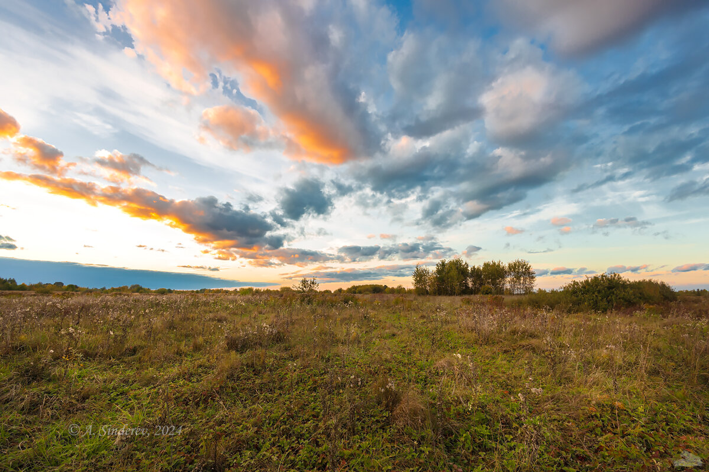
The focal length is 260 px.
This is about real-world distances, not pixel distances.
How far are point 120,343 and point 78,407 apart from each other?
3334mm

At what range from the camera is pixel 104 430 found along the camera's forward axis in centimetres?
365

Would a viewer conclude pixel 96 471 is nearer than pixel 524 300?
Yes

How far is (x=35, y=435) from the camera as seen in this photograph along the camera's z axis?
3.55 metres

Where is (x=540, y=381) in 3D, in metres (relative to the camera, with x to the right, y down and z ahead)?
(4.04, 3.17, 5.64)

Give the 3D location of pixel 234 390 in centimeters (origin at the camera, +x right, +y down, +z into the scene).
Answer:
(-227, 293, 492)

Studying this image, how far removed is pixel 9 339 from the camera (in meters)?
6.11

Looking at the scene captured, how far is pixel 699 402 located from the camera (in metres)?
4.97

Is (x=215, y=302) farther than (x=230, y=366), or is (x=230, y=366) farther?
(x=215, y=302)

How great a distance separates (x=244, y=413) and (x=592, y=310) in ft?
61.6

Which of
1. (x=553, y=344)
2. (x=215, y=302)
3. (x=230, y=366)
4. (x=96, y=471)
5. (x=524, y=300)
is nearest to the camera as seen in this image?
(x=96, y=471)

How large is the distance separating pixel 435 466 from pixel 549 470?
1.50 m

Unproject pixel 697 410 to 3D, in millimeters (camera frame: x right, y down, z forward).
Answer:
(6201, 3157, 4688)

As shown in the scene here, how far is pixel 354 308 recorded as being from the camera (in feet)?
48.1

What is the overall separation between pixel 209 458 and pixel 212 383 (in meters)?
1.80

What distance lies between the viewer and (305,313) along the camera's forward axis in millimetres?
12102

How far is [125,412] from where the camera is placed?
4012mm

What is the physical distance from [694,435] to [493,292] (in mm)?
33657

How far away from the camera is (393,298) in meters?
22.4

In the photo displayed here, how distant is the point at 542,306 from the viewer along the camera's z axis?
16.6m

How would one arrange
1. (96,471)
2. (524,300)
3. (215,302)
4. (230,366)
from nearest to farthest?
(96,471) < (230,366) < (215,302) < (524,300)

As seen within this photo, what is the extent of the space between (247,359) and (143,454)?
8.95 feet

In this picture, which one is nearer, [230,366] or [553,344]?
[230,366]
